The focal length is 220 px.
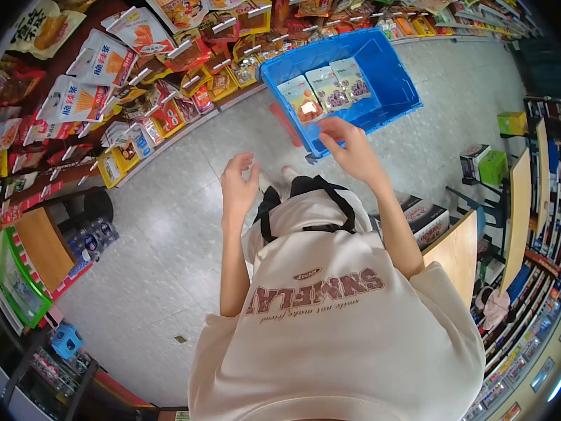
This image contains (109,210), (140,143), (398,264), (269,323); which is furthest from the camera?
(109,210)

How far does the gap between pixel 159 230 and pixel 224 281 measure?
1299 mm

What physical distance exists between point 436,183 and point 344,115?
4.123 ft

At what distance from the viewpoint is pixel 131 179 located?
1.314 metres

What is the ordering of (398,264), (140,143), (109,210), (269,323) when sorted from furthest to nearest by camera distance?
(109,210) → (140,143) → (398,264) → (269,323)

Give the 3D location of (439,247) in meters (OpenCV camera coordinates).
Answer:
(0.844, 0.185, 0.893)

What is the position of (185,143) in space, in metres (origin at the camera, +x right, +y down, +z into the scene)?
(-0.647, -0.463, 1.322)

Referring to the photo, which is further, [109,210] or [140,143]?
[109,210]

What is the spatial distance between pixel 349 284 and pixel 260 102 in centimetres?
133.0

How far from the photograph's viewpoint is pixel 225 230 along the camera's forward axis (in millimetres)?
419

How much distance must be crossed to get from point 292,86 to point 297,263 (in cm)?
86.6

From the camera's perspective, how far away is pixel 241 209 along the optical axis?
40.4 centimetres

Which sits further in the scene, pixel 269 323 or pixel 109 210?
pixel 109 210

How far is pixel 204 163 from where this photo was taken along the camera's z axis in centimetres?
137.7

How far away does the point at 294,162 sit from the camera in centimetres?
141.4

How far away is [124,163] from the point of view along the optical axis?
1.094 metres

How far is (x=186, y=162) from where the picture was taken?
4.427 feet

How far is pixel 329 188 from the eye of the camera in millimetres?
608

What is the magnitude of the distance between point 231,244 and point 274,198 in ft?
2.937

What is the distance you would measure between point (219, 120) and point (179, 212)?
2.324 ft

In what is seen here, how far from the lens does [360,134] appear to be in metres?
0.345

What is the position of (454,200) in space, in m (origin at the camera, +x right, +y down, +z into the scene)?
(1.787, -0.129, 1.661)
